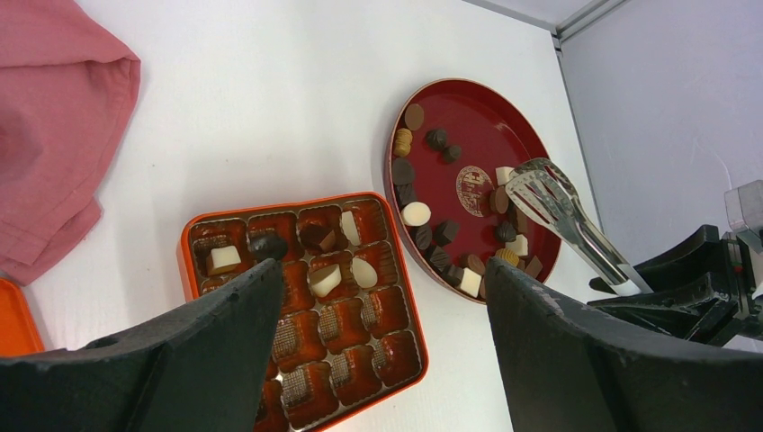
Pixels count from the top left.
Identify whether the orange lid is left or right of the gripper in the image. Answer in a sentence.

Horizontally, the orange lid is offset from the gripper to the left.

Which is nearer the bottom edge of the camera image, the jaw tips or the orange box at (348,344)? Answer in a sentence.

The orange box at (348,344) is nearer the bottom of the camera image than the jaw tips.

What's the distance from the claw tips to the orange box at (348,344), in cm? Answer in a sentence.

Measured from the fingertips, the orange box at (348,344) is 22.1 centimeters away.

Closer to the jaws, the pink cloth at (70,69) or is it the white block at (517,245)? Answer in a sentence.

Looking at the pink cloth and the white block at (517,245), the one closer to the robot's fingers is the pink cloth.

